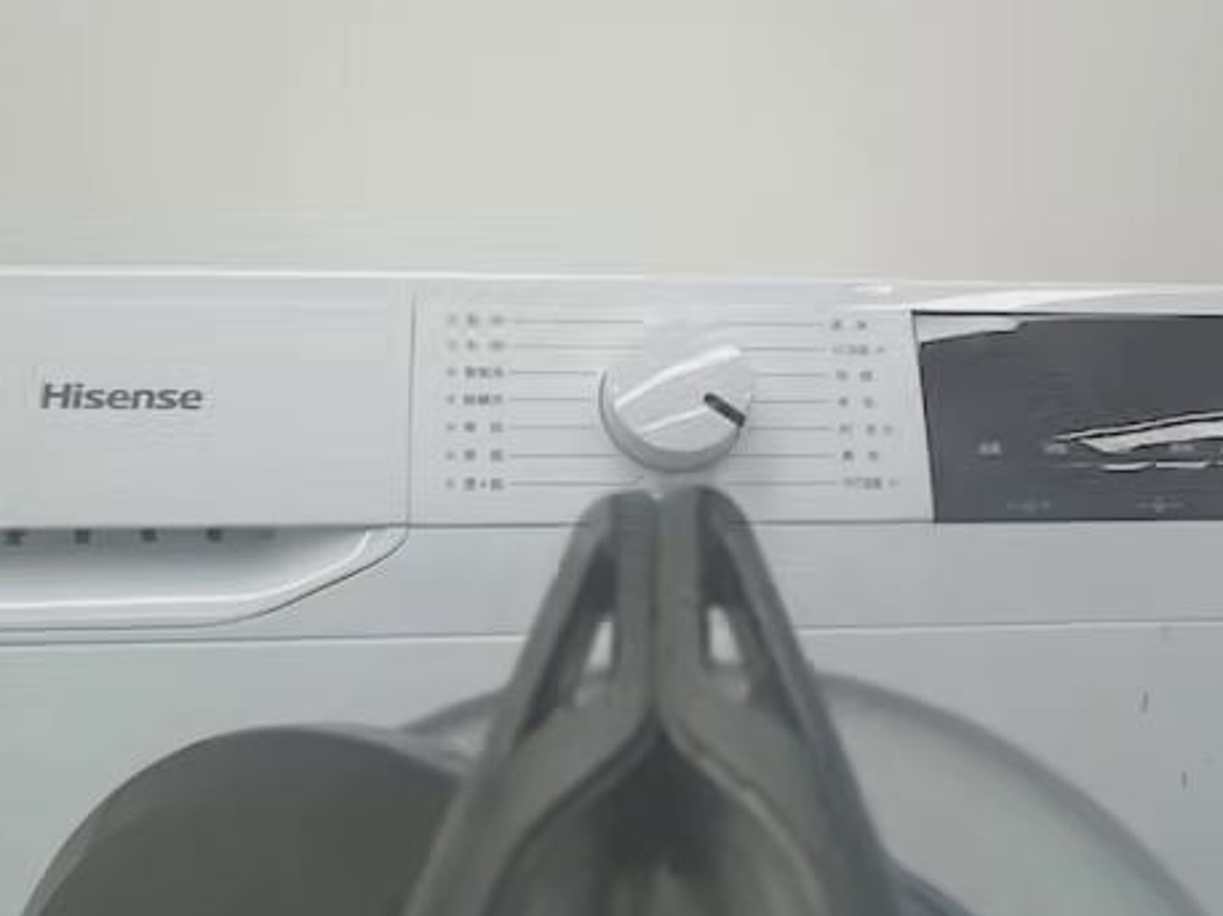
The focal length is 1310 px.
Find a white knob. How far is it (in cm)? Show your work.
Location: (676, 396)
Opposite edges: (604, 400), (751, 400)
Span in the image = 751 - 604 = 147 px
Physical span ≈ 5.4 cm
Depth = focal length * physical span / span in the image = 1310 * 5.4 / 147 = 48.1 cm
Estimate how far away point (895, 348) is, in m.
0.511
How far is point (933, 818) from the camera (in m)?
0.490
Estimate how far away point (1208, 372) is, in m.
0.521
